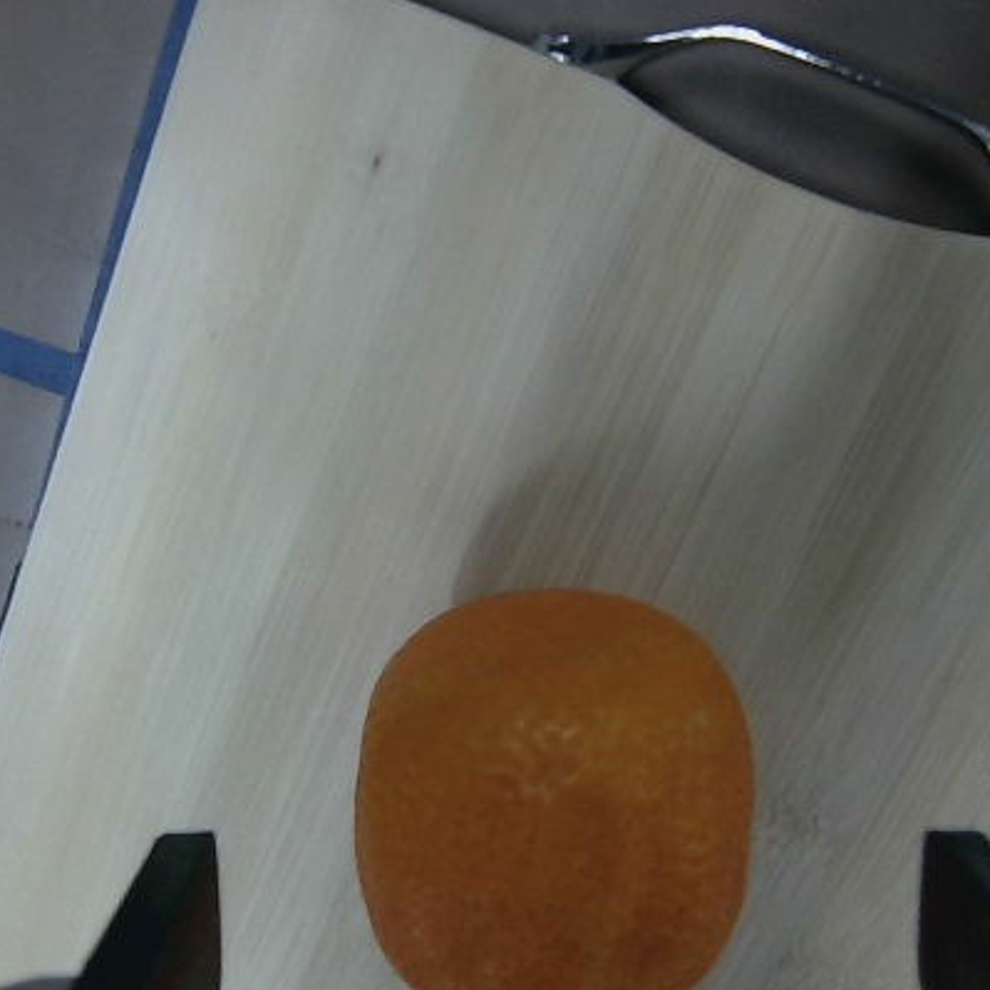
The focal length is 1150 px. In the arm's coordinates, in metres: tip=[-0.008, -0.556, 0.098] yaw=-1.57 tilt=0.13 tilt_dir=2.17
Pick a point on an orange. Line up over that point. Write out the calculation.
Orange: at (559, 805)
Going straight down, the gripper lands at: (564, 802)
Gap right in the picture: about -0.001 m
Gap up in the picture: about -0.001 m
Picture right, in the arm's axes = (cos(yaw), sin(yaw)) = (cos(-1.57), sin(-1.57)) = (0.001, -1.000)
Picture up, in the arm's axes = (-sin(yaw), cos(yaw)) = (1.000, 0.001)
Move = gap right * picture right + gap up * picture up = -0.001 * (0.001, -1.000) + (-0.001) * (1.000, 0.001) = (-0.001, 0.001) m
New position = tip + move = (-0.008, -0.556) + (-0.001, 0.001) = (-0.009, -0.555) m
Distance to move = sqrt((-0.001)^2 + 0.001^2) = 0.001 m
Already lined up (within 0.02 m)? 0.001 < 0.02, so yes
